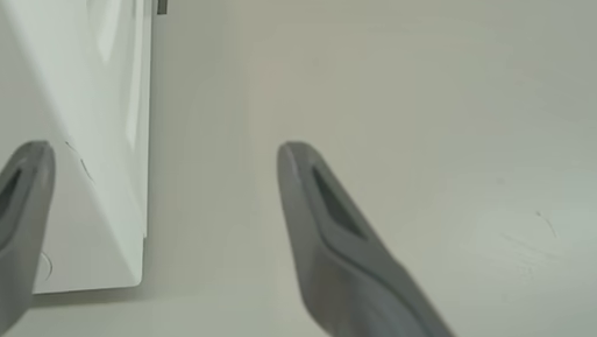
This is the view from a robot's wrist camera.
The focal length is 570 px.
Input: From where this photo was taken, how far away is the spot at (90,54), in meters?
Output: 0.338 meters.
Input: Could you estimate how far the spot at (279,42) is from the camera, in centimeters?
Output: It's roughly 65.7 centimeters from the lens.
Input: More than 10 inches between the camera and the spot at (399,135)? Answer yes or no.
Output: yes
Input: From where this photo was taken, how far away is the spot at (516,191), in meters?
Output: Estimated at 0.532 meters.
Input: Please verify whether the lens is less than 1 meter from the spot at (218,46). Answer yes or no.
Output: yes
